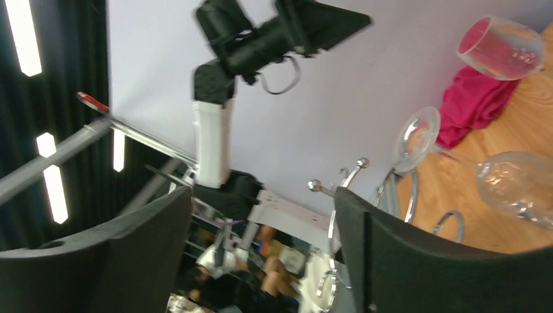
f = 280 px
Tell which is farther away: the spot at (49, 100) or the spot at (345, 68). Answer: The spot at (49, 100)
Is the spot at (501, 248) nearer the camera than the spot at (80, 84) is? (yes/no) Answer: Yes
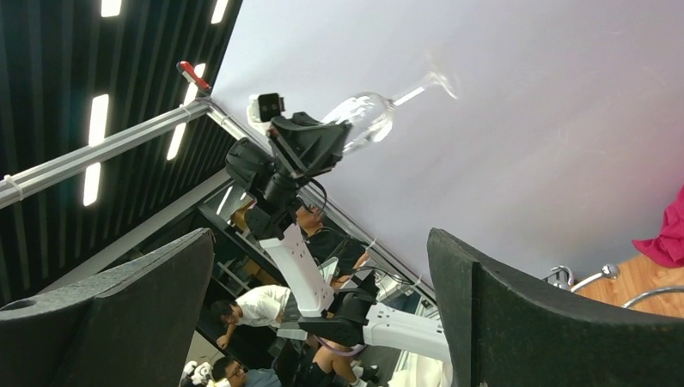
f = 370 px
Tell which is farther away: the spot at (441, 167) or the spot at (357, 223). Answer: The spot at (357, 223)
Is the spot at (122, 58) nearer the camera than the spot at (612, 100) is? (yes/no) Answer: No
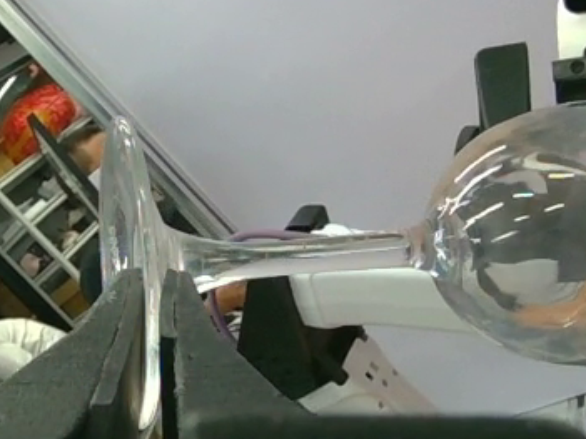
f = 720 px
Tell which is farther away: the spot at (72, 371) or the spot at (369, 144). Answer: The spot at (369, 144)
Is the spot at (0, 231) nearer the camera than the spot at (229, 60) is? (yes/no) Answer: No
